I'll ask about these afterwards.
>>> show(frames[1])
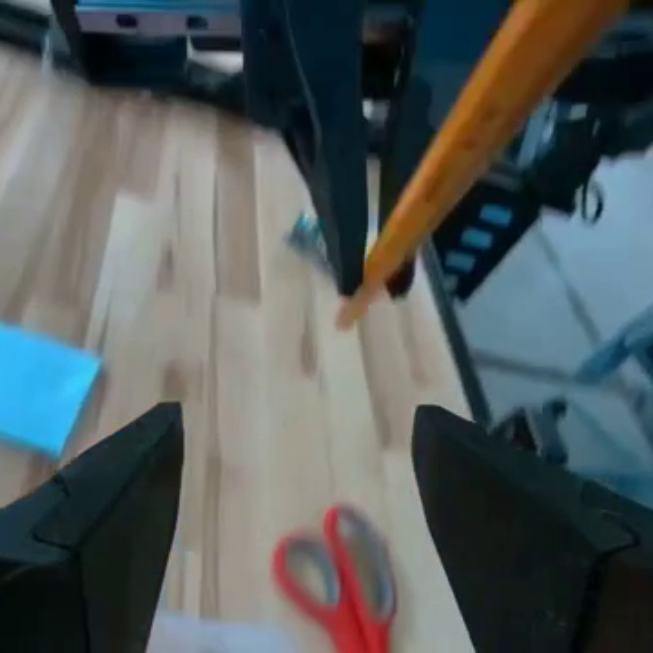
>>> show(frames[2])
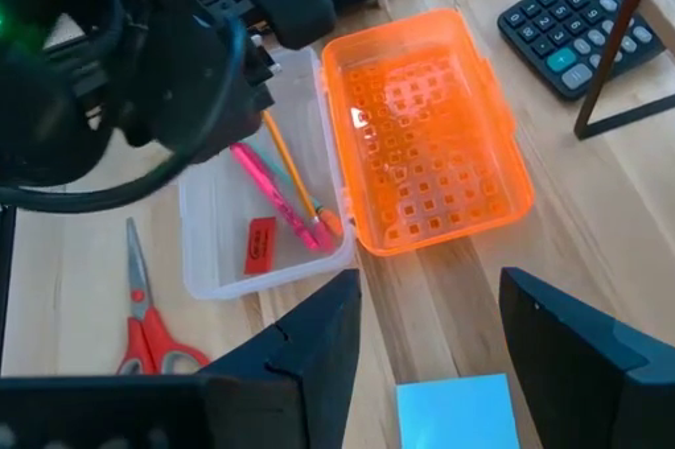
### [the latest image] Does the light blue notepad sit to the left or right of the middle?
right

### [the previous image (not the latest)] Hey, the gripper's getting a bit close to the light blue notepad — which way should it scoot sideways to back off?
right

